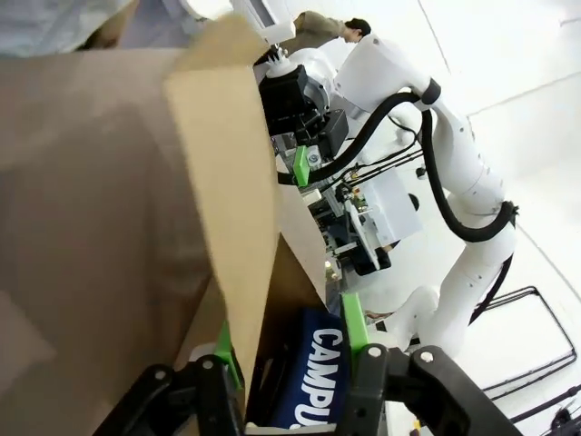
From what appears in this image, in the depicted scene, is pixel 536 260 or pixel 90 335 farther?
pixel 536 260

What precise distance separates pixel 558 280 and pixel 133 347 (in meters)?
3.391

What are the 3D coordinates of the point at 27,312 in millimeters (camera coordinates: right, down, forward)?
(-156, 53, 145)

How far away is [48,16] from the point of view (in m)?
0.181

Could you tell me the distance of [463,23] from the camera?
2.922 metres

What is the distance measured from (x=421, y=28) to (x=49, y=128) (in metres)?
3.918

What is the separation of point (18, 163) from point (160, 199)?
0.160m

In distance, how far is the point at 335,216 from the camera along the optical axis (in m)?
2.372

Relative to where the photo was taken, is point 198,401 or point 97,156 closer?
point 198,401

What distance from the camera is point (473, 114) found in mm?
3457

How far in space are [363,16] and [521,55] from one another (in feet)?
6.685

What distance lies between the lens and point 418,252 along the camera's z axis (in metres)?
3.467

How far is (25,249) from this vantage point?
158 mm

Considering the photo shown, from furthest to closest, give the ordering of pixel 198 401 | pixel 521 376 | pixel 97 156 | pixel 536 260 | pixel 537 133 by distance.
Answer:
pixel 537 133, pixel 536 260, pixel 521 376, pixel 97 156, pixel 198 401

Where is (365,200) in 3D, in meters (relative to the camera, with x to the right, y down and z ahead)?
(0.589, -0.181, 2.580)

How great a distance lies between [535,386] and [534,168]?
10.170ft

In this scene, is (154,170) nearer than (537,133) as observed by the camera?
Yes

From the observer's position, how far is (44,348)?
146 millimetres

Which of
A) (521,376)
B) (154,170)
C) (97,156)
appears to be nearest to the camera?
(97,156)

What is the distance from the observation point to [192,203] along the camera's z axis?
0.372 meters

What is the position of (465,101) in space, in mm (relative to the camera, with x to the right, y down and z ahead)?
(2088, -1462, 3390)

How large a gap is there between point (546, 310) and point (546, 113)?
268.8cm

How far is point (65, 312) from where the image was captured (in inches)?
6.77
